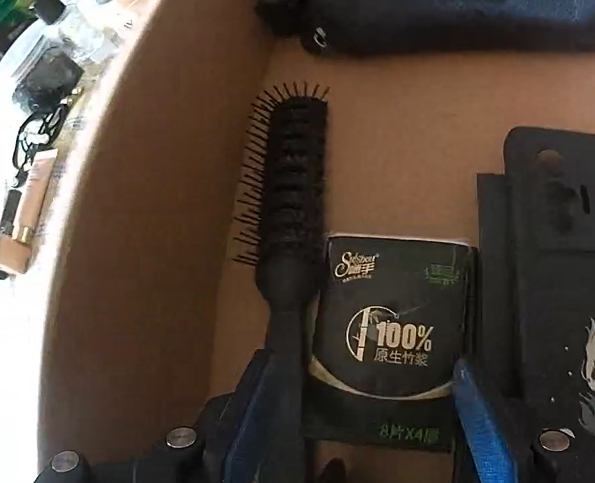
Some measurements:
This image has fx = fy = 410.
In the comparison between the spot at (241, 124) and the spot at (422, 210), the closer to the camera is the spot at (422, 210).
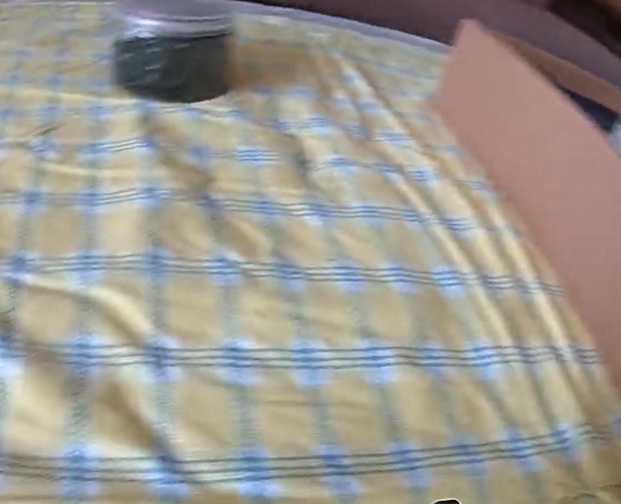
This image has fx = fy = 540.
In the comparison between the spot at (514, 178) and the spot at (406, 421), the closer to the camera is the spot at (406, 421).
